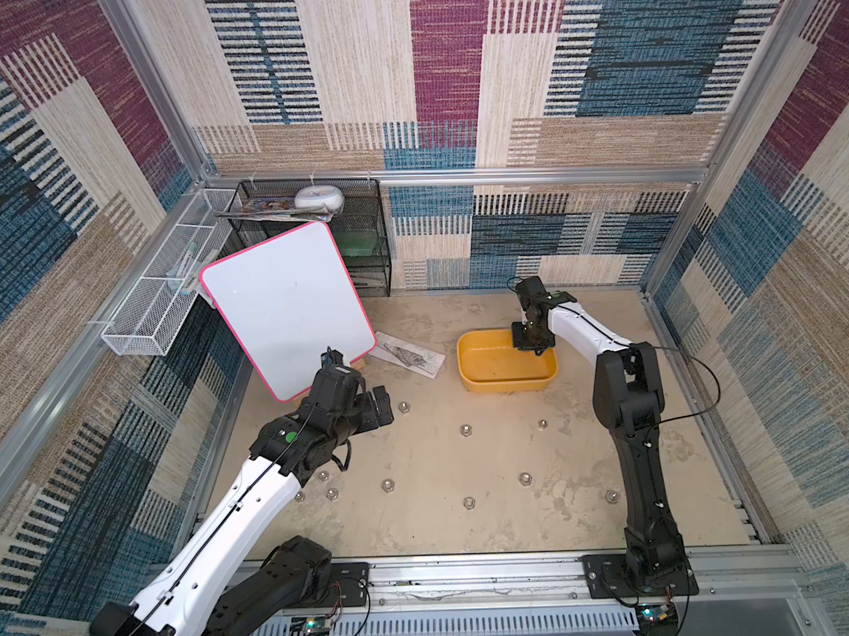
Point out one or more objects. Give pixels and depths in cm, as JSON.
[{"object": "white round device", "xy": [324, 197], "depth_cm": 90.4}, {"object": "white wire basket", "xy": [149, 319], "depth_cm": 71.6}, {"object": "black mesh shelf rack", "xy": [352, 209], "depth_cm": 104.4}]
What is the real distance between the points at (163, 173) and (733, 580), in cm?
137.7
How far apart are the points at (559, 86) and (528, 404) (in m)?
0.70
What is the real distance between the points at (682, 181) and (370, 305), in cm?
88.6
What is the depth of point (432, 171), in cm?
96.9
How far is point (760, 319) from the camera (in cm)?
84.1
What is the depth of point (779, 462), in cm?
80.3
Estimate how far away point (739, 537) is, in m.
0.81
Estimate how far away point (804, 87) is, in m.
0.73
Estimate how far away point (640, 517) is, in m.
0.66
